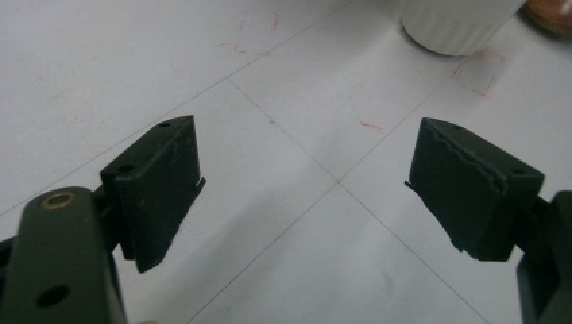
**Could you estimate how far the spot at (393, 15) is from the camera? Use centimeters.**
Approximately 22 cm.

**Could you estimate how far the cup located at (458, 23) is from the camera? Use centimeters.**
Approximately 17 cm.

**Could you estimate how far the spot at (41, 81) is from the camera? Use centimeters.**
Approximately 17 cm.

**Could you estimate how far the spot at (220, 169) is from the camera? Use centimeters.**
Approximately 15 cm.

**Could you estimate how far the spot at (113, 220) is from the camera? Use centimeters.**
Approximately 7 cm.

